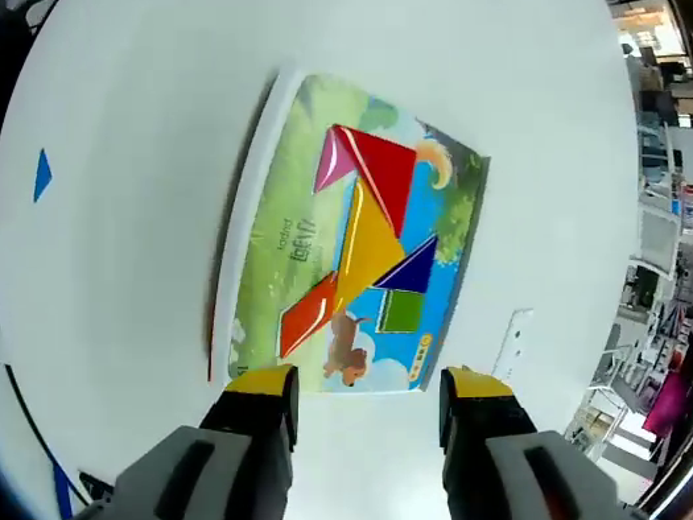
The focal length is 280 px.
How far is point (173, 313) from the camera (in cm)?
15.1
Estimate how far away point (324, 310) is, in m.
0.17
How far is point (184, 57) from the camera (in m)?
0.13
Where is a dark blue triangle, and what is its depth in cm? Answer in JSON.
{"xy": [409, 275], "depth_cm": 19.1}
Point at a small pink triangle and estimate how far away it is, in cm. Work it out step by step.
Location: (335, 162)
Endpoints: (319, 159), (354, 167)
Size in pixels = sqrt((354 - 319)^2 + (167 - 159)^2) = 36 px
Actual size ≈ 2.1 cm
Depth = focal length * actual size / size in pixels = 280 * 2.1 / 36 = 16.3 cm
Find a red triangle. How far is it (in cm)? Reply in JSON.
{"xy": [383, 160], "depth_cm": 17.2}
